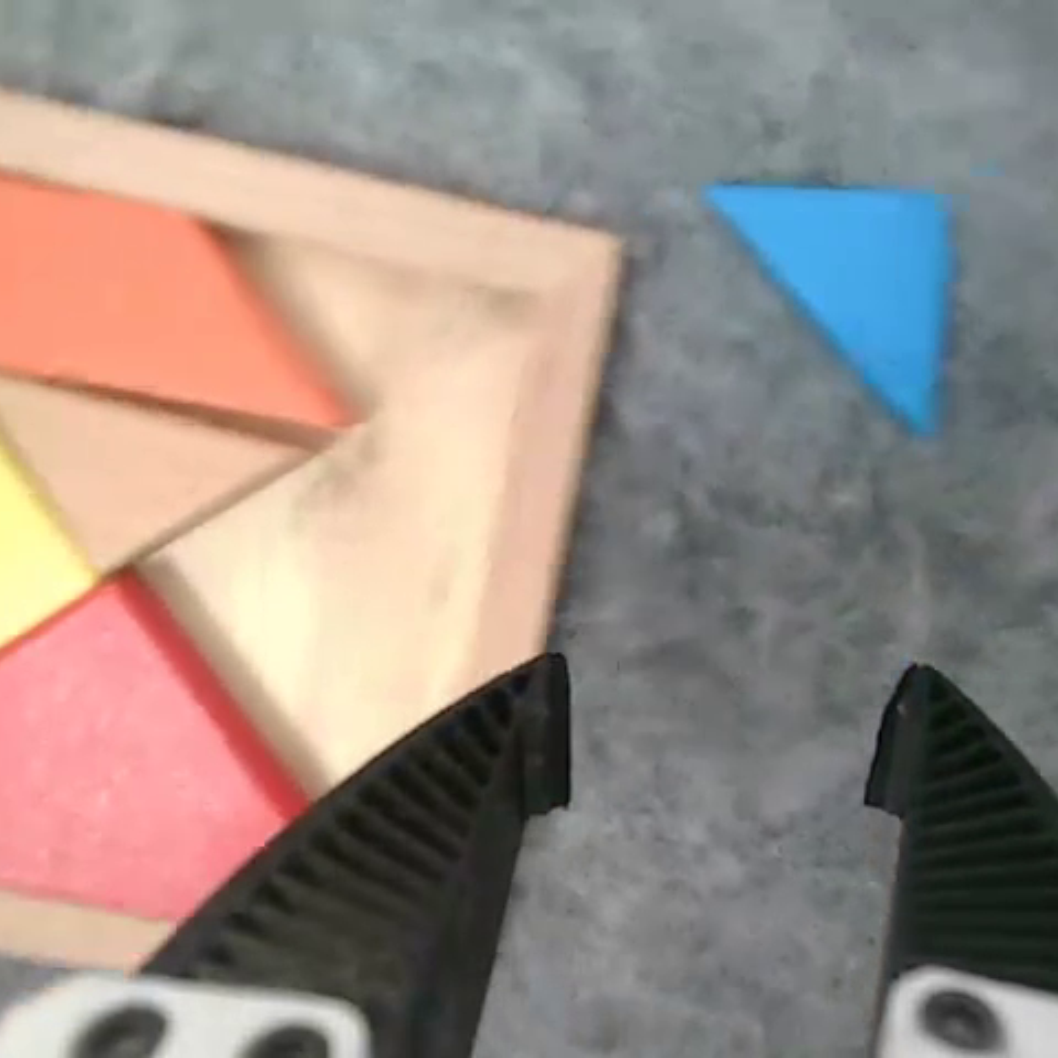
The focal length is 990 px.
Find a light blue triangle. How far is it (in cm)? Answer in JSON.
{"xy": [858, 274], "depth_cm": 14.2}
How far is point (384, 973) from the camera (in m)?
0.08
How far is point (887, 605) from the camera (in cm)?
15.5
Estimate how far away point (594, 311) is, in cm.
13.9
